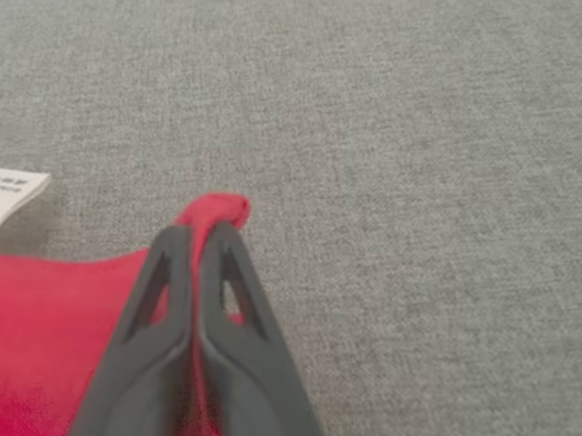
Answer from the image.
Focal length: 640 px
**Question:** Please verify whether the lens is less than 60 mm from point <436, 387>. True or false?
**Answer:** false

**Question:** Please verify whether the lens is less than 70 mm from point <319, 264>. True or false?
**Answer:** false

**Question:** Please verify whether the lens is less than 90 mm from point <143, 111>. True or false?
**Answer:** false

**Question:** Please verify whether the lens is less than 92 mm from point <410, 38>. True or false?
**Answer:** false

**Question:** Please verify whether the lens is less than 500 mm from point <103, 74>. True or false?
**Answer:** true

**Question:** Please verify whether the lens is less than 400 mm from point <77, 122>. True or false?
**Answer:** true

